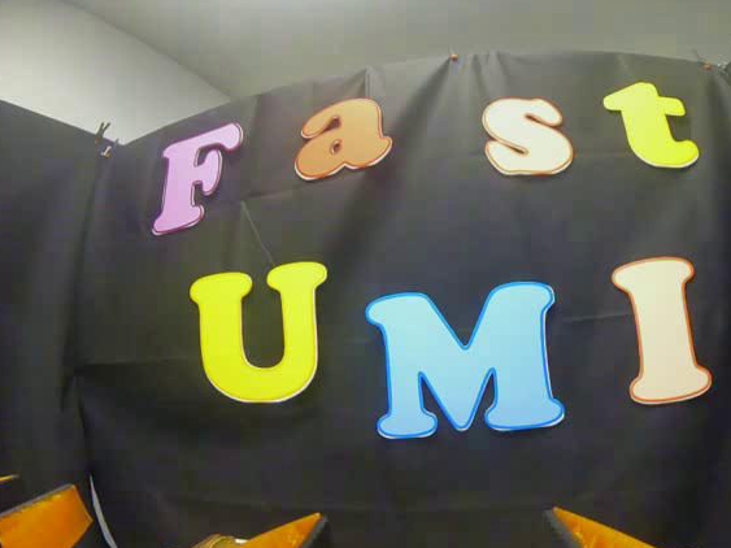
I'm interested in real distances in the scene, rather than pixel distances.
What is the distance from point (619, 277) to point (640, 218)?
159 millimetres

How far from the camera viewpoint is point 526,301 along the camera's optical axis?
2.320ft

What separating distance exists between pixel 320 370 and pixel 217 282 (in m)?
0.312

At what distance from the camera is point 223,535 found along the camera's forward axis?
70.3 cm

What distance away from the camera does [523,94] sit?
861mm

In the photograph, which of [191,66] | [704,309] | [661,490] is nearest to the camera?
[661,490]

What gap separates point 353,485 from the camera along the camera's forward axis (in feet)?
2.238

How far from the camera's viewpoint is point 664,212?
0.686 metres

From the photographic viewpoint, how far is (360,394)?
2.393 ft

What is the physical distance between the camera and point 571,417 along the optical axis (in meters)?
0.620

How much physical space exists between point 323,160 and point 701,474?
1077 millimetres

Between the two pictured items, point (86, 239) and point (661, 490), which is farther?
point (86, 239)

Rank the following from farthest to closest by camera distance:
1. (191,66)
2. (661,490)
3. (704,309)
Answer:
1. (191,66)
2. (704,309)
3. (661,490)

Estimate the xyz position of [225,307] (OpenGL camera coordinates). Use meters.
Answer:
(-0.293, -0.068, -0.831)

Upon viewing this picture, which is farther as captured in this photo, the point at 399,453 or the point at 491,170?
the point at 491,170

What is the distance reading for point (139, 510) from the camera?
737 millimetres

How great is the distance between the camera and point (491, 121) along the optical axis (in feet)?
2.775

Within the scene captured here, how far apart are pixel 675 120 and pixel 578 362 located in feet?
2.417

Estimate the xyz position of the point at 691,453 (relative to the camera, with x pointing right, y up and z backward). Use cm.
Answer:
(59.7, -35.5, -52.0)

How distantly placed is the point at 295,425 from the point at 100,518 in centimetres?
64.8

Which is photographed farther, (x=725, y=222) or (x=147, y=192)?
(x=147, y=192)

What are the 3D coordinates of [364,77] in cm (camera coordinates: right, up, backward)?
(-2.5, 58.1, -96.8)

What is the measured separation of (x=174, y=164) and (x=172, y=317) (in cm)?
45.7
